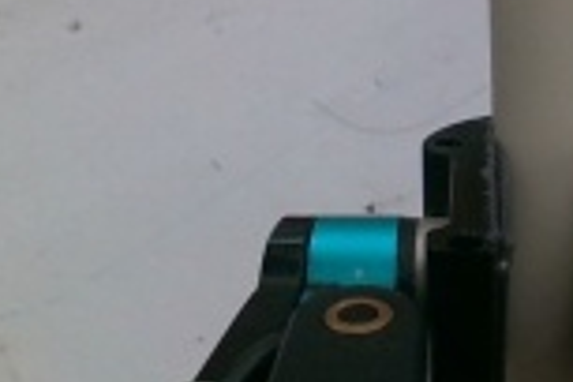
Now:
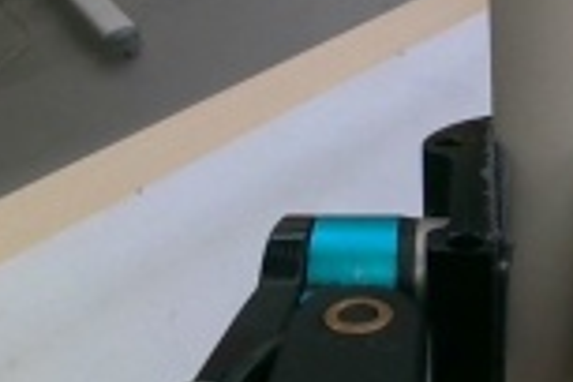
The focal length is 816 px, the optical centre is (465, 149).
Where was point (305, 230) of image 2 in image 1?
on the gripper
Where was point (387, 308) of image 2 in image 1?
on the gripper
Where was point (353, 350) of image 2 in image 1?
on the gripper
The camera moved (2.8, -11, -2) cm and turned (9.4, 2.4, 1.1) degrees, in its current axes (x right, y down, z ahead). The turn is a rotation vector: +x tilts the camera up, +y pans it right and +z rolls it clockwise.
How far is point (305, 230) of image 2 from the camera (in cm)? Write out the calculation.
Same point in image 1: it moves with the camera, so can't triangulate
Depth by eye ≈ 8.6 cm
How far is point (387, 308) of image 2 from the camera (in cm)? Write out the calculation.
Same point in image 1: it moves with the camera, so can't triangulate
Depth by eye ≈ 7.1 cm
